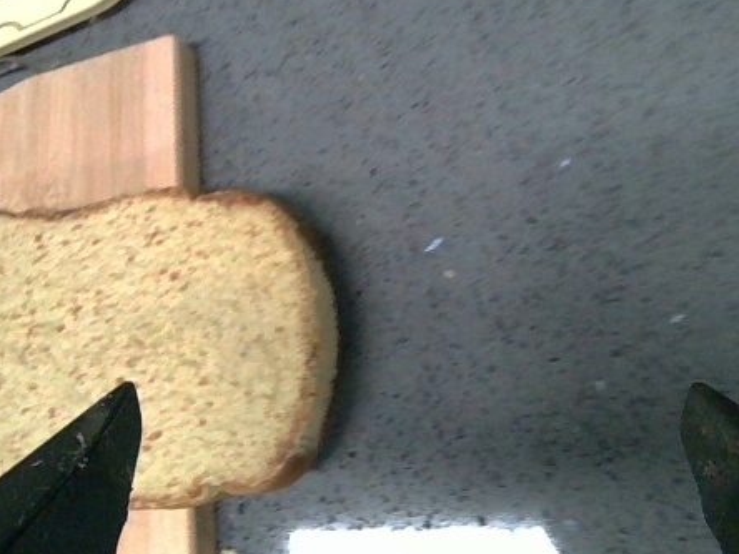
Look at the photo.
how far away is the spot at 714,405 from the camera in this shot
Report lengths in m.
0.097 m
how far away is the spot at 39,386 from the camera in this shot
Report lengths in m.
0.235 m
how far away is the spot at 563,381 from the camera in this shot
Report lengths in m.
0.212 m
how far away is the spot at 493,436 from the camera in this shot
Report lengths in m.
0.215 m
how far away is the spot at 187,168 from the camera in this shot
Report lengths in m.
0.261 m
how far away is the spot at 541,533 from the camera in this shot
Report lengths in m.
0.206 m
How far does the spot at 606,147 lie from the point of view of this shot, in m?
0.221 m
If you measured straight from the spot at 563,381 to the spot at 714,405 with a ruler, what would you get, in m?
0.116 m
